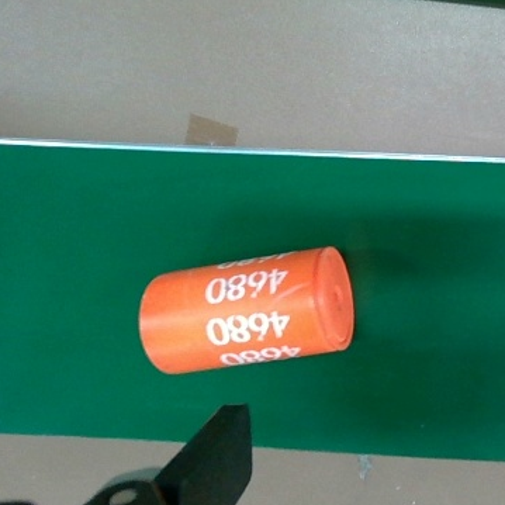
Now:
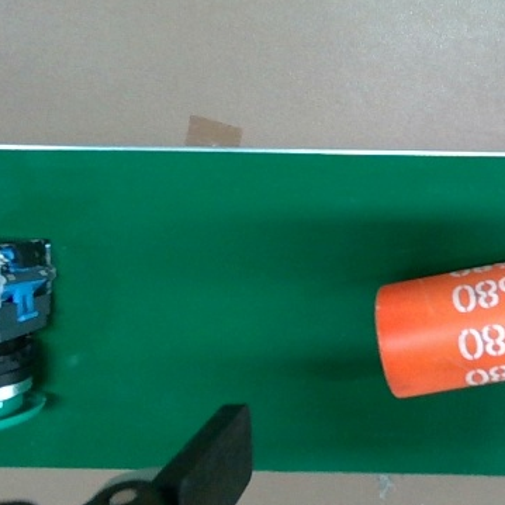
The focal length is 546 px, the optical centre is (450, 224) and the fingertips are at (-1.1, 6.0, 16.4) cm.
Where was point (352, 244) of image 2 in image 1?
[335, 240]
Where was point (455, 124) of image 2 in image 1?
[436, 129]
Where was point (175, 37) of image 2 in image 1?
[177, 41]
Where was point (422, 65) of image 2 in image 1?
[407, 73]
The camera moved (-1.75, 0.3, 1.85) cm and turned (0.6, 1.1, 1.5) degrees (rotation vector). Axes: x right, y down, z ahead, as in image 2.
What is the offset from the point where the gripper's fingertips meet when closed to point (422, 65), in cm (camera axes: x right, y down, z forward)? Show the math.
Same point in image 1: (407, 73)
Lens distortion: small
Corrected for the turn = (407, 73) rotated by (-0.6, -1.1, -1.5) degrees = (393, 80)
Parallax in x = 393 - 422 = -29 px
Pixels from centre = 393 - 450 = -57 px
Depth = (focal length · move right - pixels from centre · move ahead) / parallax = (546 · (-1.75) - (-57) · 1.85) / (-29) = (-955.5 - (-105.45)) / (-29) = -850.05 / (-29) = 29.3 cm
Right of the camera = (x - centre x) · depth / focal length = (422 - 450) · 29.3 / 546 = -1.5 cm
Down from the camera = (y - centre y) · depth / focal length = (65 - 224) · 29.3 / 546 = -8.5 cm
Offset = (right, down, depth) - fingertips = (-1.5, -8.5, 29.3) - (-1.1, 6.0, 16.4) = (-0.4, -14.5, 12.9) cm
Is that point where the fingertips would close? no
